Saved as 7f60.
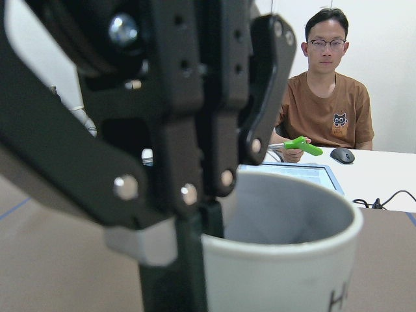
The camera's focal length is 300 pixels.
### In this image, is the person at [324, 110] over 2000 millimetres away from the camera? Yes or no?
no

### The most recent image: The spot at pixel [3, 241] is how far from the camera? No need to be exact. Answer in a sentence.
The camera is 515 millimetres from the spot at pixel [3, 241].

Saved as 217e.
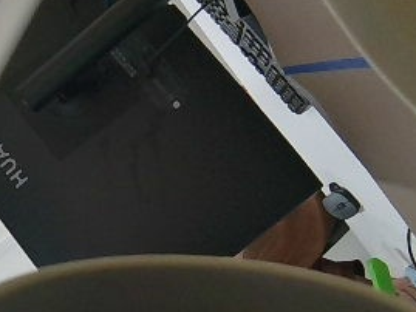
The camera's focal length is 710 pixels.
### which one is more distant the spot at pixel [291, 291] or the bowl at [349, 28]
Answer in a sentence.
The farther one is the bowl at [349, 28].

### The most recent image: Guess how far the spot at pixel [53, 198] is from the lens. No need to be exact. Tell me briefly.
Approximately 813 millimetres.

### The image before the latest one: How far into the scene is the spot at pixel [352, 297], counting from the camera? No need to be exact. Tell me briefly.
About 420 millimetres from the camera.

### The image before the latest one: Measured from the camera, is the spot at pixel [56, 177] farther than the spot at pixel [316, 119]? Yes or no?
no

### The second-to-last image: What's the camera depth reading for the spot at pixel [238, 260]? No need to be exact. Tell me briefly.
107 millimetres or so.

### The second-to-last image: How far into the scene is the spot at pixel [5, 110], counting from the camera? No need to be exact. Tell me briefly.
Looks like 64 millimetres.

